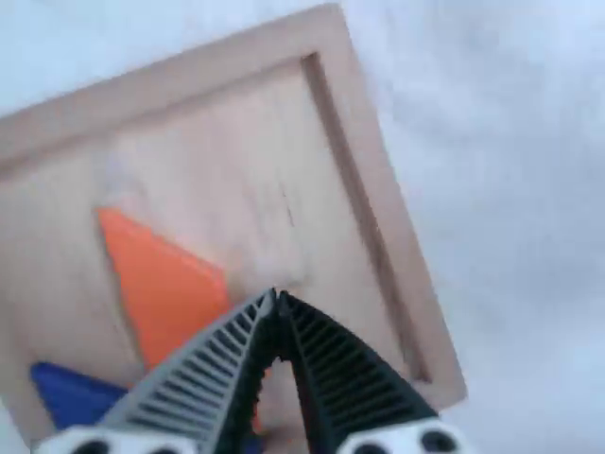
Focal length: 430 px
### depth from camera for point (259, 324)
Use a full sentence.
The depth of point (259, 324) is 11.0 centimeters.

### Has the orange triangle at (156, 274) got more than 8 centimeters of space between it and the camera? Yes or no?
Yes

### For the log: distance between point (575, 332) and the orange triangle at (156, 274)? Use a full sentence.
From point (575, 332) to the orange triangle at (156, 274) it is 13.5 centimeters.

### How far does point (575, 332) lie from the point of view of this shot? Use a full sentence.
Seen from the camera, point (575, 332) lies at a depth of 14.2 centimeters.

